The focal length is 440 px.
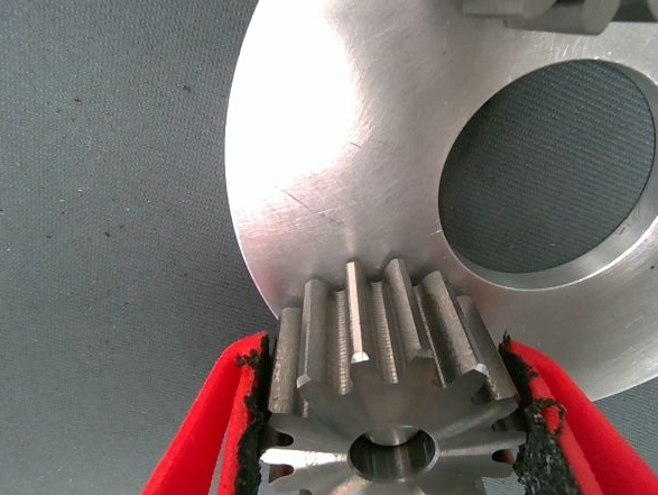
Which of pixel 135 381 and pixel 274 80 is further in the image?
pixel 135 381

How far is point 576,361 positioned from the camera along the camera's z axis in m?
0.117

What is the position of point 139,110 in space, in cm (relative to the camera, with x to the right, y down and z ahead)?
(-4.0, -2.9, 9.2)

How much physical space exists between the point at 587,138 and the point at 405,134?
4.3 centimetres

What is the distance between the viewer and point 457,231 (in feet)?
0.342

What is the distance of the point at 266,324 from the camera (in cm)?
11.8

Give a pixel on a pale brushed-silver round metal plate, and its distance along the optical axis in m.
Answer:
[348,188], 0.092 m

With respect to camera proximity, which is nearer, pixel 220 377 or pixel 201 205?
pixel 220 377

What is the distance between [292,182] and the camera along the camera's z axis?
0.092 meters

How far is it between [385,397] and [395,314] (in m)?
0.016

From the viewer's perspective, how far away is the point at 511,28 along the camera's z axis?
0.078m

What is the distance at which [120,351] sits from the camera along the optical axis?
0.122 m

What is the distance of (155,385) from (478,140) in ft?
0.362

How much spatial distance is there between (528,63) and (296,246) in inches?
2.36

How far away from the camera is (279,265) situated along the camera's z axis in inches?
4.00

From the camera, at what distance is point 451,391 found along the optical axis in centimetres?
7.2

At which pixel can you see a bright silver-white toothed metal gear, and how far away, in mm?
(392, 406), 74 mm

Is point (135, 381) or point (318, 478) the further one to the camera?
point (135, 381)

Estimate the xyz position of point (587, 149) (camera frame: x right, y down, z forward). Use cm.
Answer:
(5.9, -2.2, 9.6)
